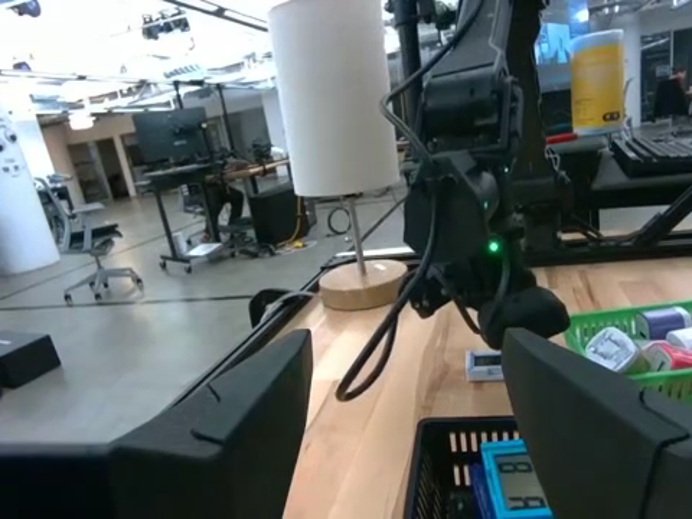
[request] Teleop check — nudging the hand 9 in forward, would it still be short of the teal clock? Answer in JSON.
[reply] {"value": false}
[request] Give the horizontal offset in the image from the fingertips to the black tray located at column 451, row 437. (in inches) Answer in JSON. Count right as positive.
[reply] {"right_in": 1.8}
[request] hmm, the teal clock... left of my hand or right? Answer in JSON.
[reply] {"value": "right"}
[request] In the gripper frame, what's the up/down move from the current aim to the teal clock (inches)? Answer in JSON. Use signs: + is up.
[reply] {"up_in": -5.7}
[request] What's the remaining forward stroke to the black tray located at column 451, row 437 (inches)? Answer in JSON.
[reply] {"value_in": 6.1}
